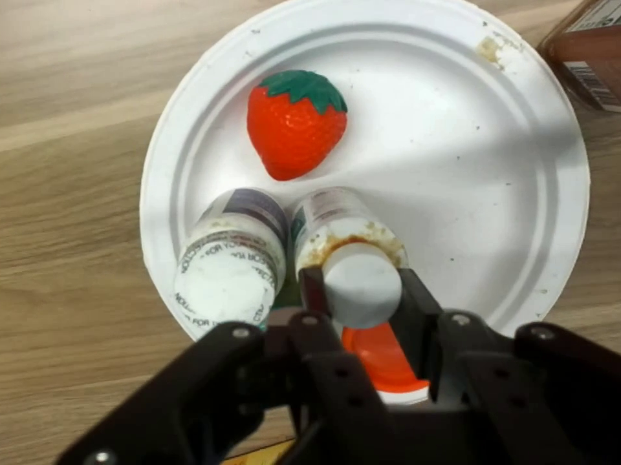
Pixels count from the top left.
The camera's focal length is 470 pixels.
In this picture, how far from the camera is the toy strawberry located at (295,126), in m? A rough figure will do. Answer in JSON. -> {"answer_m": 0.20}
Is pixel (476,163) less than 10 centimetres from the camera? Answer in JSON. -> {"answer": false}
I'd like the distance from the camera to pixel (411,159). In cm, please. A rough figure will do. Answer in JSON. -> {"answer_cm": 24}
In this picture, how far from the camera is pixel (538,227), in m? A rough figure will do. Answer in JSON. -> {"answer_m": 0.24}
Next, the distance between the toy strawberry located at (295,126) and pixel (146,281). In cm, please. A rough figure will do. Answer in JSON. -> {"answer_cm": 14}
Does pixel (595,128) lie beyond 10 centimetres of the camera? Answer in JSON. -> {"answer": true}
